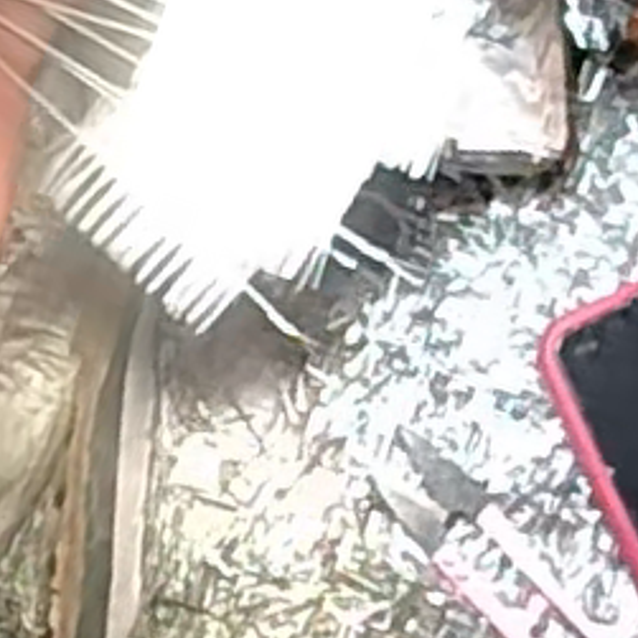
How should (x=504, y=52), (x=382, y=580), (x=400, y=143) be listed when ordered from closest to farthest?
(x=400, y=143) → (x=504, y=52) → (x=382, y=580)

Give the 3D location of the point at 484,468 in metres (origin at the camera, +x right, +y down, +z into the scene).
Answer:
(0.045, 0.041, 0.425)

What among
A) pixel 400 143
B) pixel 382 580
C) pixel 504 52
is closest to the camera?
pixel 400 143

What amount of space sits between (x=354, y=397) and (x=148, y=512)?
0.216 ft

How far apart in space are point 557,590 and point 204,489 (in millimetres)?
100

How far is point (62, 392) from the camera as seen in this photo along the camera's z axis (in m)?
0.410

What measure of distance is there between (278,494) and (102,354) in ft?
0.213

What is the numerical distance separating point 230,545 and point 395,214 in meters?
0.104

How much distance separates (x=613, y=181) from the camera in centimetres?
42.5

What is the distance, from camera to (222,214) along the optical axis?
33.1 centimetres

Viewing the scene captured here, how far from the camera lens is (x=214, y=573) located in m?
0.419

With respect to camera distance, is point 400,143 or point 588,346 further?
point 588,346

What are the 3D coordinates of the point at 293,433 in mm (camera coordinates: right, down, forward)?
(-7, 32, 427)

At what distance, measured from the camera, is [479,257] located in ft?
1.405

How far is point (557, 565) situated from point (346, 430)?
0.223ft

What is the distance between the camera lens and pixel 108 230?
329mm

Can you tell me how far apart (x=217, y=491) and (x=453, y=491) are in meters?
0.065

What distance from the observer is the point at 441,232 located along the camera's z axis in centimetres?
43.1

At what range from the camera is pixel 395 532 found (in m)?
0.421

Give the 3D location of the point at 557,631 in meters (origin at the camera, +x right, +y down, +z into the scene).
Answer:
(0.064, 0.085, 0.423)

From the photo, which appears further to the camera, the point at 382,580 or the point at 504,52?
the point at 382,580

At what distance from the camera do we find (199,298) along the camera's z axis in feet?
1.089
